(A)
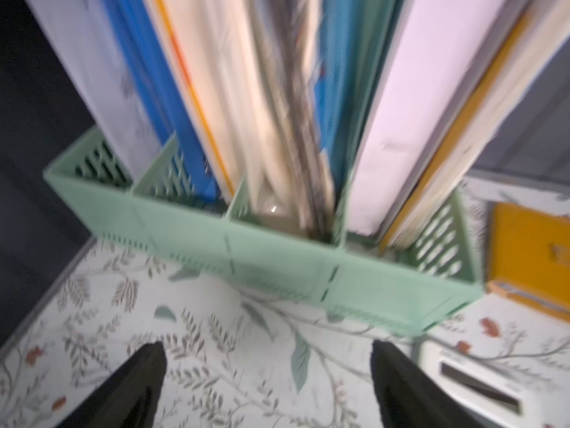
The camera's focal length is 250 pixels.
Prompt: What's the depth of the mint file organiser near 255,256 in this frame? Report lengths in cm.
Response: Approximately 19.2 cm

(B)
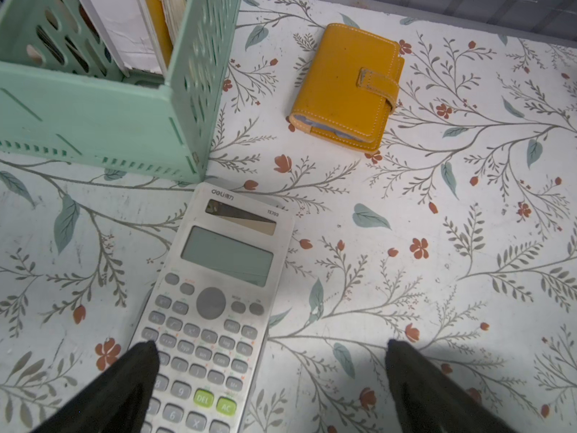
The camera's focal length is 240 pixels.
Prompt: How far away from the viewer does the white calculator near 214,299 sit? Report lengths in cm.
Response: Approximately 15.1 cm

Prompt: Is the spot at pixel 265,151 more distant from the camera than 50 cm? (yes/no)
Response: No

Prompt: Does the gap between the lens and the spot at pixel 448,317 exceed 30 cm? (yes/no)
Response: No

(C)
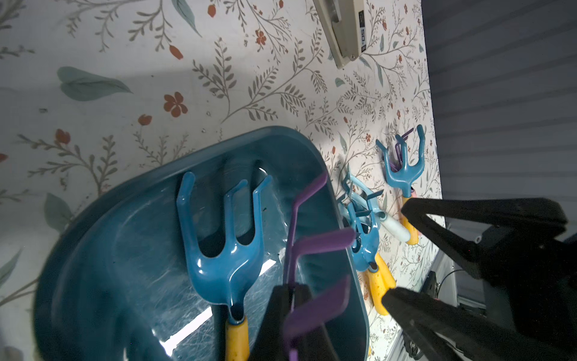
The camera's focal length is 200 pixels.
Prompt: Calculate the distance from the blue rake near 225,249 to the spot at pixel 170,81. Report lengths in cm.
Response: Approximately 12.7 cm

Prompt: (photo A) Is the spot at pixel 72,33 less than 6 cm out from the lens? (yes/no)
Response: No

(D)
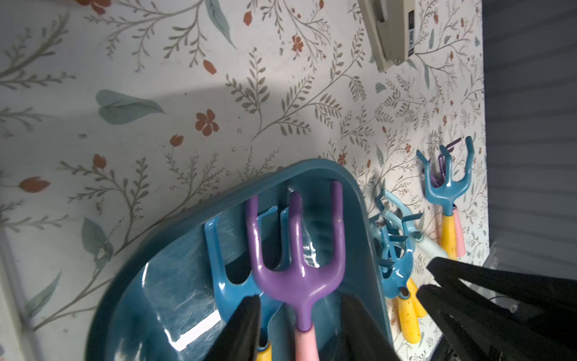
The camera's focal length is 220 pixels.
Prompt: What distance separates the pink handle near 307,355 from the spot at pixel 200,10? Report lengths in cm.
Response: Approximately 26.4 cm

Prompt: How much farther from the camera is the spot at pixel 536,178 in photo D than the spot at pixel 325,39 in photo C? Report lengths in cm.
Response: 23.1 cm

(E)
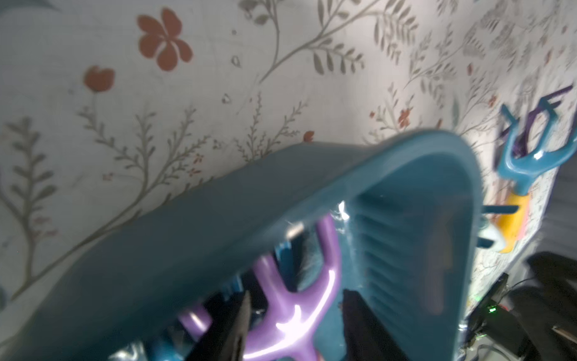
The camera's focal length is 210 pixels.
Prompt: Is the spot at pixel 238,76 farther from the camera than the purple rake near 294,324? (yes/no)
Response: No

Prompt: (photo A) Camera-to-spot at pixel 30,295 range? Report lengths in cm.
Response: Approximately 23.6 cm

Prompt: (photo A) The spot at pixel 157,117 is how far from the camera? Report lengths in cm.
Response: Approximately 22.0 cm

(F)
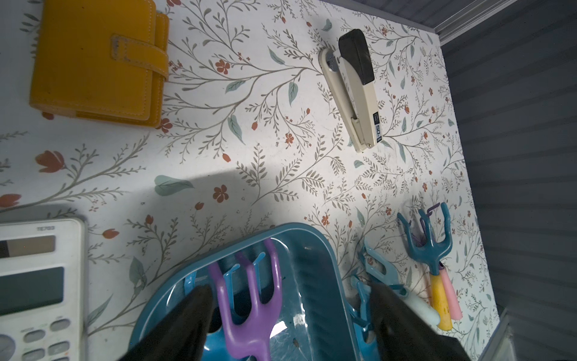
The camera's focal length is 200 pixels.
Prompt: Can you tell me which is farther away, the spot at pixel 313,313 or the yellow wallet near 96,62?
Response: The spot at pixel 313,313

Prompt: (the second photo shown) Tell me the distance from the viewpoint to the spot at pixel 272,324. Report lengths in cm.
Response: Approximately 16.8 cm

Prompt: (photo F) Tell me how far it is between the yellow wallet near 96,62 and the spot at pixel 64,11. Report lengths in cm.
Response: Approximately 3.8 cm

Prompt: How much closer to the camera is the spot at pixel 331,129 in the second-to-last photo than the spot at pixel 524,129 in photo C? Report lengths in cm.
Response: 34.5 cm

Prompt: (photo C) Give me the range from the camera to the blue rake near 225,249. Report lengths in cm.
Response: Approximately 16.5 cm

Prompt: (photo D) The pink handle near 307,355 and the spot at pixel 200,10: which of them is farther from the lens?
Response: The pink handle near 307,355

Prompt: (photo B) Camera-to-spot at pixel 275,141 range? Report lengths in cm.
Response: Approximately 20.5 cm

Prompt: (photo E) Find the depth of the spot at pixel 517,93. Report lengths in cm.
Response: Approximately 22.4 cm

